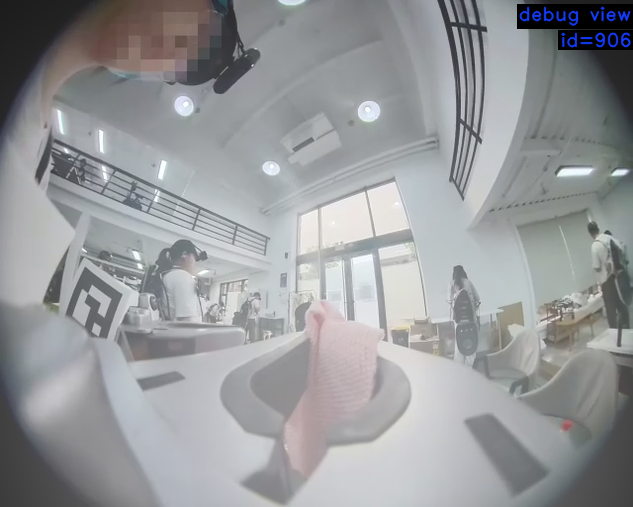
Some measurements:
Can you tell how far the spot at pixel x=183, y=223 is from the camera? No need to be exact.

3.2 metres.

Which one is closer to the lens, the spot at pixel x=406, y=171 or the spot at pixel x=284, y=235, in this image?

The spot at pixel x=406, y=171.

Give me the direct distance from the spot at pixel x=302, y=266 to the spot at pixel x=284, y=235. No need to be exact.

1.4 metres.

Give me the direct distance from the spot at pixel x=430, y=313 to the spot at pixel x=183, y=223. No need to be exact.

6.3 metres.

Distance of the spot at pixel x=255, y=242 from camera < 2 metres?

No.

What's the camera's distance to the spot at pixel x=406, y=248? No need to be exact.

3.3 metres.

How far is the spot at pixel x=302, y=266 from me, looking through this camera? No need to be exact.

4.8 metres.

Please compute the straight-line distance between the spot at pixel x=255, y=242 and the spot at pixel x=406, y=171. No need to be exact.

5.3 metres.

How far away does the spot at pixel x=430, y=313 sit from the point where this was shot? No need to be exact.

2.5 metres.

